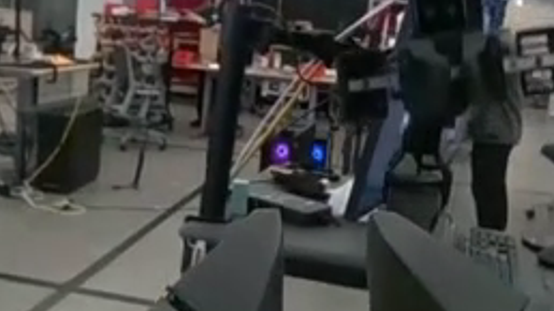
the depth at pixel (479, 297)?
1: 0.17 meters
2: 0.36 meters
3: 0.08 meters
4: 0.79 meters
3
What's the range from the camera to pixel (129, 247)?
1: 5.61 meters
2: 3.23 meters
2
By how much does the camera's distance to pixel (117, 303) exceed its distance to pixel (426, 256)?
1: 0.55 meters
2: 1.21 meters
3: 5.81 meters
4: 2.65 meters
4
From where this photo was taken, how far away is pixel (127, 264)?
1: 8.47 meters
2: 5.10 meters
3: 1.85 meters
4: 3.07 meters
4
